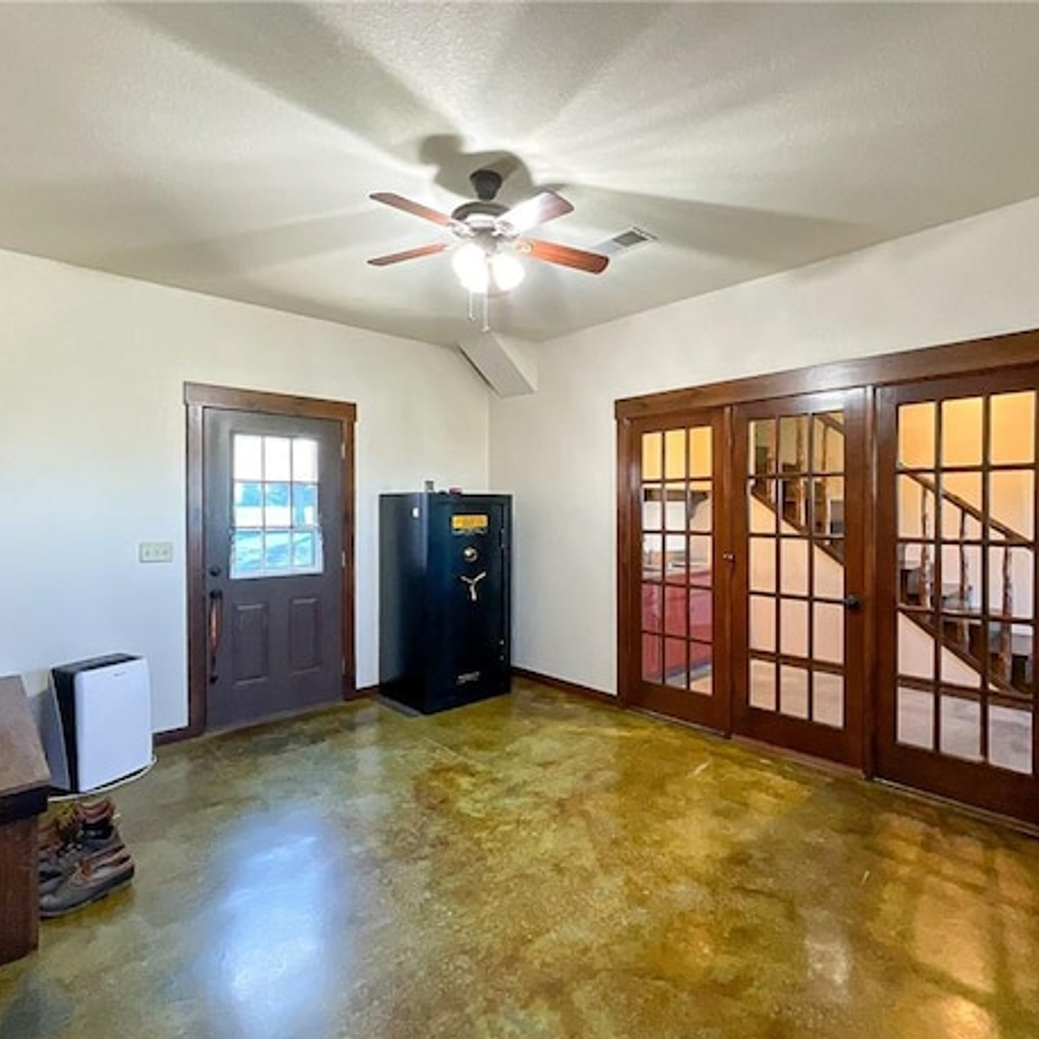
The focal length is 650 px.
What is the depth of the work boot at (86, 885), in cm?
232.0
